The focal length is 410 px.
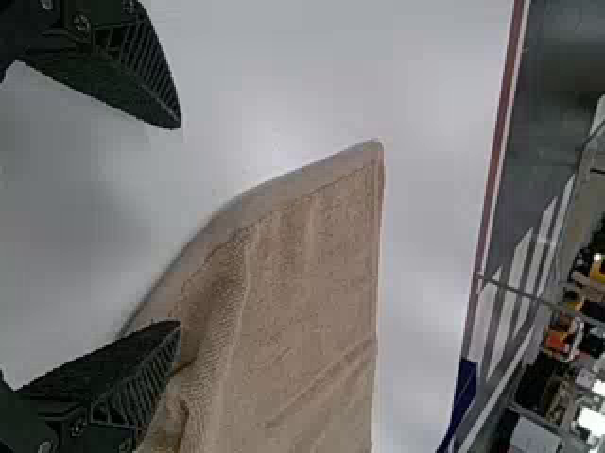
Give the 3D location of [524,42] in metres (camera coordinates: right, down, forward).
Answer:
(1.546, -1.286, 2.692)

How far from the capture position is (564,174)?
5021 mm

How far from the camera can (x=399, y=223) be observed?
0.411m

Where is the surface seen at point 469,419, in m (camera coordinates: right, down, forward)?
(2.266, 2.627, 5.334)

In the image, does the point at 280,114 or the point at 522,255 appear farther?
the point at 522,255

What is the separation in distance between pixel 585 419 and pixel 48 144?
9934 mm

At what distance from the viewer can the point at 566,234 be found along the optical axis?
20.983ft

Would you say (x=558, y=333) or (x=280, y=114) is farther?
(x=558, y=333)

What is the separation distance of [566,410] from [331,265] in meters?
9.646

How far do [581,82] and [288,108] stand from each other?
526.9 centimetres

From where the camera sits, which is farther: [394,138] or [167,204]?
[394,138]

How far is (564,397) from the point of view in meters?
7.694

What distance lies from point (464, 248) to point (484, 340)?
4.540m

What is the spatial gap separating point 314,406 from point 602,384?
32.098 ft

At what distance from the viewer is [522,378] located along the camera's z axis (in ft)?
26.330

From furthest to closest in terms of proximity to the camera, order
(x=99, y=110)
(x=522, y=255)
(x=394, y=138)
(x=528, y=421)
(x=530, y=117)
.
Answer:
(x=528, y=421) > (x=522, y=255) > (x=530, y=117) > (x=394, y=138) > (x=99, y=110)

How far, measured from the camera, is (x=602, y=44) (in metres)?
4.443

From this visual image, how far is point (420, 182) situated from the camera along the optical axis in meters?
0.411

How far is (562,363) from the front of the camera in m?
7.857

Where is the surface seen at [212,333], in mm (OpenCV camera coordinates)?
(-55, 67, 261)

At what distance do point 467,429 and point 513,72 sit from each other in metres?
4.803

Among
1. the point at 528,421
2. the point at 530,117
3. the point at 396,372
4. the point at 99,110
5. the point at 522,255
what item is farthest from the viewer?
the point at 528,421

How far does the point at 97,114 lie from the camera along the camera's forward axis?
0.182 m
